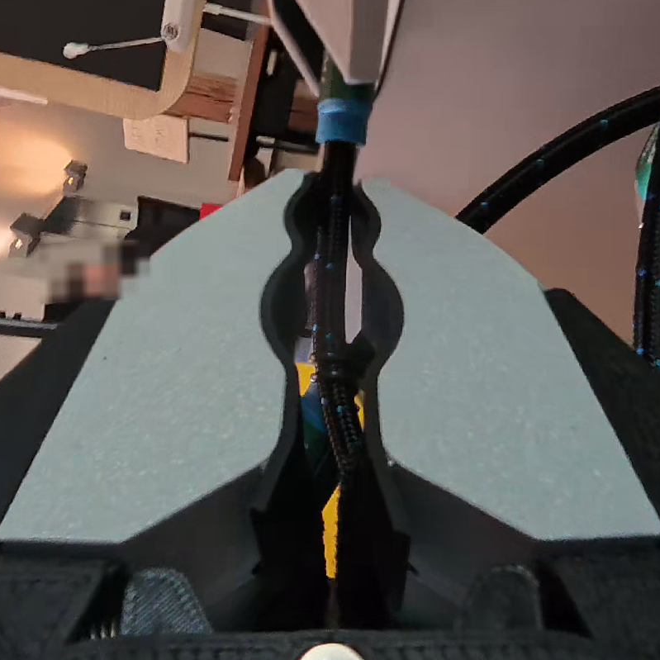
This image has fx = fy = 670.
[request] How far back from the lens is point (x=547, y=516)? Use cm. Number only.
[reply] 6.8
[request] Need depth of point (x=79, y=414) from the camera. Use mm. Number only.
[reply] 79
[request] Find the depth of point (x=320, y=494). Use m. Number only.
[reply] 0.135
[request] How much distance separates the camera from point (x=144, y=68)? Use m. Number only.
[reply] 0.502
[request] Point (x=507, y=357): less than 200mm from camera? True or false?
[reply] true
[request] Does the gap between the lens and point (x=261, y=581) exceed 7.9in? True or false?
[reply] false
